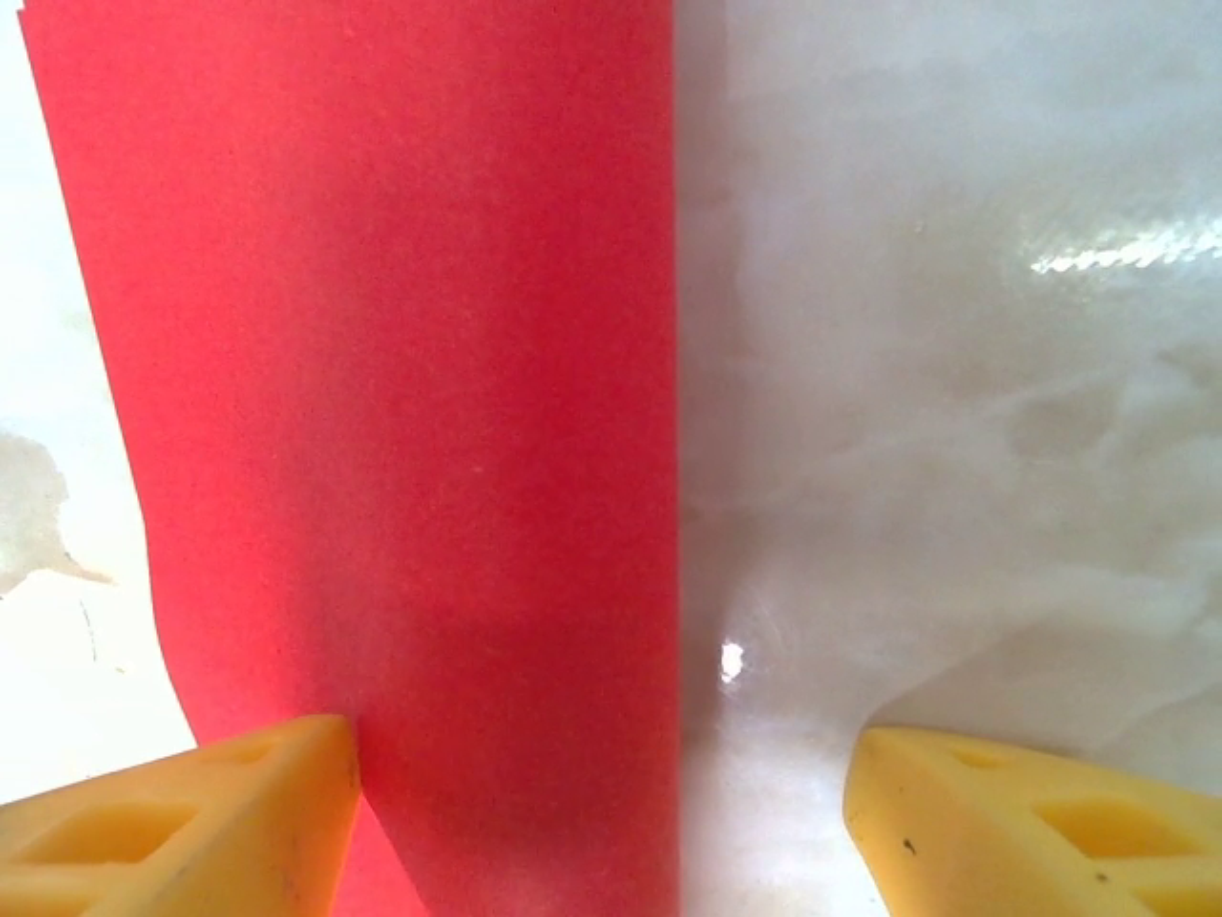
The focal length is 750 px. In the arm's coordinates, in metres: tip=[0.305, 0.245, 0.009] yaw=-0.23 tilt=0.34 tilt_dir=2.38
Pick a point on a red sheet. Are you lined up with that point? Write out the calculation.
Red sheet: pixel (371, 228)
Spot straight below the gripper: (616, 750)
Error right in the picture ~ -0.027 m
Error up in the picture ~ 0.062 m
Picture right, in the arm's axes = (cos(yaw), sin(yaw)) = (cos(-0.23), sin(-0.23)) = (0.974, -0.228)
Picture up, in the arm's axes = (-sin(yaw), cos(yaw)) = (0.228, 0.974)
Move = error right * picture right + error up * picture up = -0.027 * (0.974, -0.228) + 0.062 * (0.228, 0.974) = (-0.012, 0.067) m
New position = tip + move = (0.305, 0.245) + (-0.012, 0.067) = (0.293, 0.312) m
Distance to move = sqrt((-0.012)**2 + 0.067**2) = 0.068 m
Lined up (within 0.02 m)? 0.068 >= 0.02, so no
